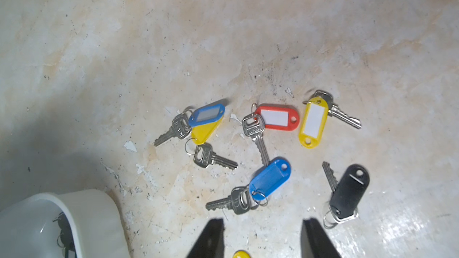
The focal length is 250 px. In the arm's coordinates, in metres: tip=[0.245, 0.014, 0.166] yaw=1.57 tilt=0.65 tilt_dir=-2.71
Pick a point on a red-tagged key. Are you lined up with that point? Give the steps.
Red-tagged key: at (281, 118)
Where the gripper would land if lowered straight down: (300, 168)
Gap right in the image ~ -0.018 m
Gap up in the image ~ 0.046 m
Image right, in the arm's axes = (cos(yaw), sin(yaw)) = (cos(1.57), sin(1.57)) = (0.001, 1.000)
Image up, in the arm's axes = (-sin(yaw), cos(yaw)) = (-1.000, 0.001)
Move = gap right * image right + gap up * image up = -0.018 * (0.001, 1.000) + 0.046 * (-1.000, 0.001) = (-0.046, -0.018) m
New position = tip + move = (0.245, 0.014) + (-0.046, -0.018) = (0.199, -0.004) m
Distance to move = sqrt((-0.046)**2 + (-0.018)**2) = 0.049 m
Lined up (within 0.02 m)? 0.049 >= 0.02, so no
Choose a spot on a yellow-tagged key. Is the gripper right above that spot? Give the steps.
Yellow-tagged key: at (318, 108)
Where the gripper would land if lowered straight down: (300, 168)
Gap right in the image ~ 0.019 m
Gap up in the image ~ 0.056 m
Image right, in the arm's axes = (cos(yaw), sin(yaw)) = (cos(1.57), sin(1.57)) = (0.001, 1.000)
Image up, in the arm's axes = (-sin(yaw), cos(yaw)) = (-1.000, 0.001)
Move = gap right * image right + gap up * image up = 0.019 * (0.001, 1.000) + 0.056 * (-1.000, 0.001) = (-0.056, 0.019) m
New position = tip + move = (0.245, 0.014) + (-0.056, 0.019) = (0.189, 0.033) m
Distance to move = sqrt((-0.056)**2 + 0.019**2) = 0.059 m
Lined up (within 0.02 m)? 0.059 >= 0.02, so no
